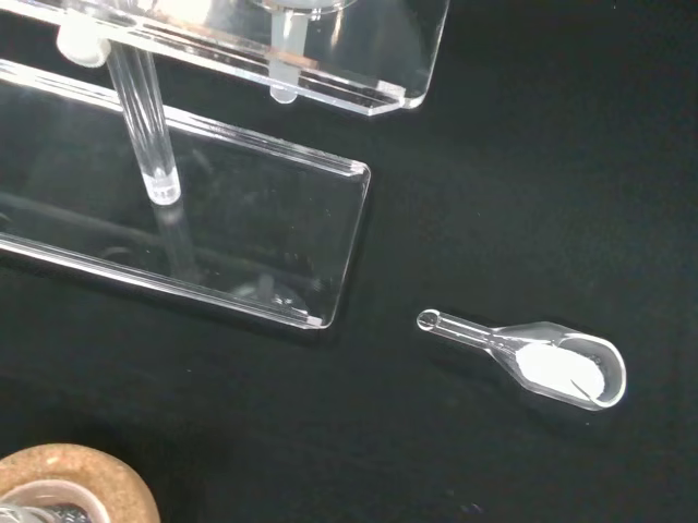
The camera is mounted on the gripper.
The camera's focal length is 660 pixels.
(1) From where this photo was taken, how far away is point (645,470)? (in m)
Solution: about 0.334 meters
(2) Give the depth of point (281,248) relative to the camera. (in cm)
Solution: about 34.3 centimeters
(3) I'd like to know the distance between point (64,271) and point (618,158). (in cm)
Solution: about 31.1 centimeters
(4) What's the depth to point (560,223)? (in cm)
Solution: about 37.4 centimeters
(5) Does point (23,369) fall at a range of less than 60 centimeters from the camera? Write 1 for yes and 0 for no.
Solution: 1
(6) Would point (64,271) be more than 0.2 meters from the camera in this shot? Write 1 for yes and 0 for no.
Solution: 1
